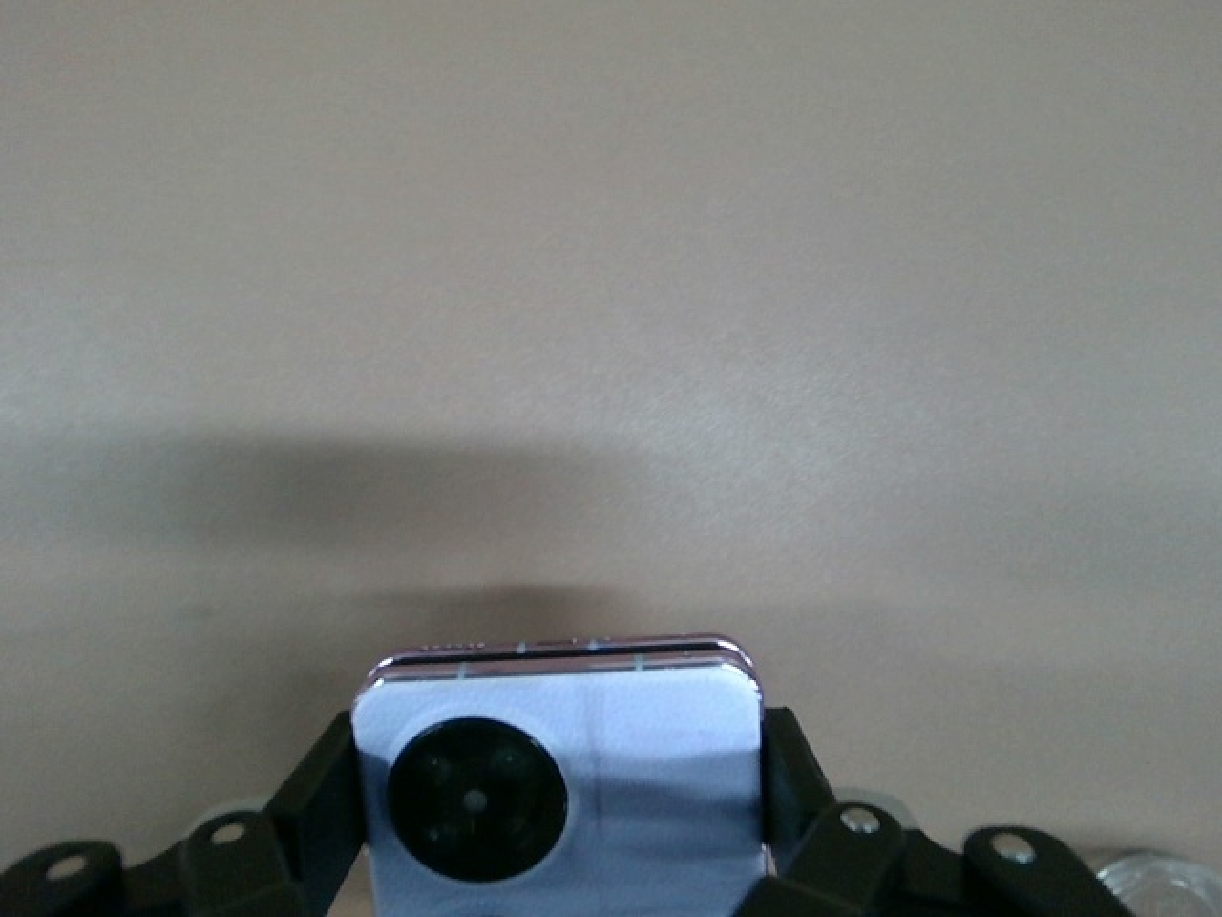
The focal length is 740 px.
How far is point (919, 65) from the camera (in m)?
0.226
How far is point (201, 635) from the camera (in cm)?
21.4
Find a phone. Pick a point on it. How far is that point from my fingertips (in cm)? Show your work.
Where the fingertips would meet: pixel (567, 730), depth ~ 16.4 cm
Phone: pixel (562, 778), depth ~ 13.0 cm
Forward = object depth - fingertip depth = 13.0 - 16.4 = -3.4 cm
Right of the fingertips ~ 0.1 cm
Down from the fingertips ~ -0.4 cm
Total distance = sqrt(forward**2 + right**2 + down**2) = sqrt((-3.4)**2 + 0.1**2 + (-0.4)**2) = 3.4 cm
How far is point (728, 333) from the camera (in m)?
0.223
